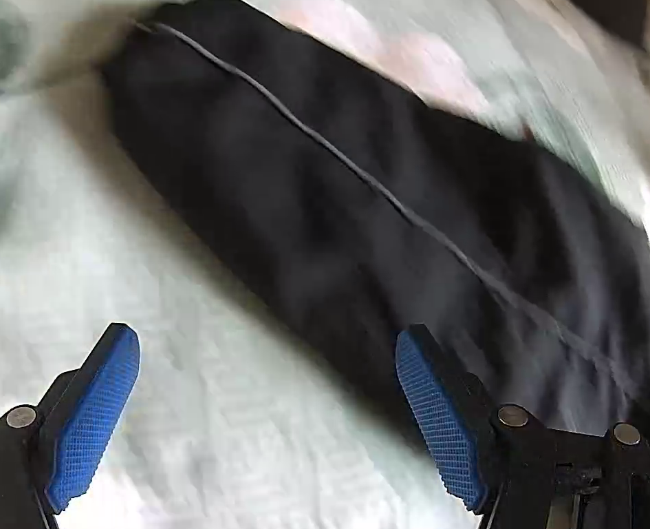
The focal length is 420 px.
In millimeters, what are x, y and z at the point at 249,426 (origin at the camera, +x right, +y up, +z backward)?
(-36, -82, -201)

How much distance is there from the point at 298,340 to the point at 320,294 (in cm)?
2.8

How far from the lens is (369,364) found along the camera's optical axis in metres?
0.216

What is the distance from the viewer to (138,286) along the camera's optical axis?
0.668 ft

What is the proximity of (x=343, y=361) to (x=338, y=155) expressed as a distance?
0.112 metres

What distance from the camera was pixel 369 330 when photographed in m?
0.212

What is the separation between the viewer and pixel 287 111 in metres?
0.224

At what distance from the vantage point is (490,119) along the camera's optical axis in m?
0.315

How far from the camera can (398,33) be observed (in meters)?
0.317

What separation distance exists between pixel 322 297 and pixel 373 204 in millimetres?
58

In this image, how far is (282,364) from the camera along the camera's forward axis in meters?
0.215

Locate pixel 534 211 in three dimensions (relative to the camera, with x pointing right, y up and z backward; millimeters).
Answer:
(139, 31, -253)

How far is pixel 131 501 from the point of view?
0.172 metres

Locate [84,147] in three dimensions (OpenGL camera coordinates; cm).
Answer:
(-14.0, 6.7, -21.3)

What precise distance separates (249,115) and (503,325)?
0.187 meters

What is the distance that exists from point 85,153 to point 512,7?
1.561ft

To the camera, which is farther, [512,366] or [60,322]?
[512,366]

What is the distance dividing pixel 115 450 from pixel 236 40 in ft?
0.780

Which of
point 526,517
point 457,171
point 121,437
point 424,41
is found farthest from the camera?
point 424,41

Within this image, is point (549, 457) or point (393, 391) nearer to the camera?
point (549, 457)

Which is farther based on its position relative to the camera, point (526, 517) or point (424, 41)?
point (424, 41)

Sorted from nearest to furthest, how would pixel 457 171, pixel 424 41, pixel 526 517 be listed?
pixel 526 517 < pixel 457 171 < pixel 424 41

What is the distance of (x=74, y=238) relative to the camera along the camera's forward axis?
0.651ft
